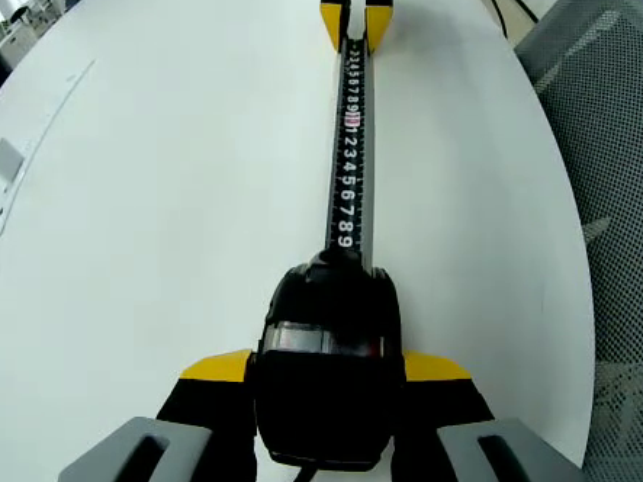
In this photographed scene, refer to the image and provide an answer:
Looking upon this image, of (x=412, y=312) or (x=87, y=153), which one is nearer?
(x=412, y=312)

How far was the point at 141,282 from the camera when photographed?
0.18 m

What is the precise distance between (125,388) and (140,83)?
30.3cm

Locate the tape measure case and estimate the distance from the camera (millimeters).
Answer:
(325, 359), 81 millimeters

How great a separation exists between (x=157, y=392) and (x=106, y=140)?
0.24 metres

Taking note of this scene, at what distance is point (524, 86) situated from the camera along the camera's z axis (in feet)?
0.69

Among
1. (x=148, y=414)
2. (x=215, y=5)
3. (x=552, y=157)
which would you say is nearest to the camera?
(x=148, y=414)

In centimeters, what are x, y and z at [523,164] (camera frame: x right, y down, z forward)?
(15.0, -5.4, 18.8)

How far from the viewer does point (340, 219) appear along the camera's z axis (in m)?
0.18

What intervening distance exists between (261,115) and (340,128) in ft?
0.22

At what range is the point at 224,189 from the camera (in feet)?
0.67

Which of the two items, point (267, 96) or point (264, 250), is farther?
point (267, 96)

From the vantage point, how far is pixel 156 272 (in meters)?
0.18

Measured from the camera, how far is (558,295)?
6.08 inches

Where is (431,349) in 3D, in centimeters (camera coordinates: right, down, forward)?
(6.1, 6.2, 15.8)

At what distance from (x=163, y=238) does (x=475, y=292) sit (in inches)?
8.03

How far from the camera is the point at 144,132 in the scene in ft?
0.77

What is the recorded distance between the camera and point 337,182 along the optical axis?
19.3 cm
